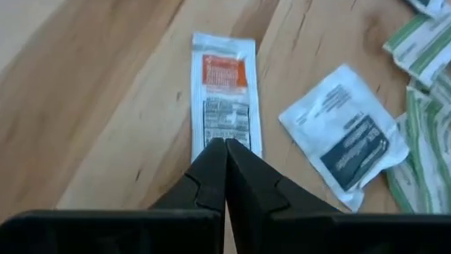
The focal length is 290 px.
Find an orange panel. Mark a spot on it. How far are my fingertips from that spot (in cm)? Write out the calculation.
Where the fingertips would meet: pixel (224, 157), depth ≈ 11.0 cm
Orange panel: pixel (223, 70), depth ≈ 13.4 cm
Ahead = object depth - fingertip depth = 13.4 - 11.0 = 2.4 cm
Right of the fingertips ≈ 0.2 cm
Down from the fingertips ≈ -3.6 cm
Total distance = √(ahead² + right² + down²) = √(2.4² + 0.2² + (-3.6)²) = 4.3 cm
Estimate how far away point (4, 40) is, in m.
0.109
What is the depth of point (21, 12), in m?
0.114
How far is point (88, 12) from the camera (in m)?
0.123
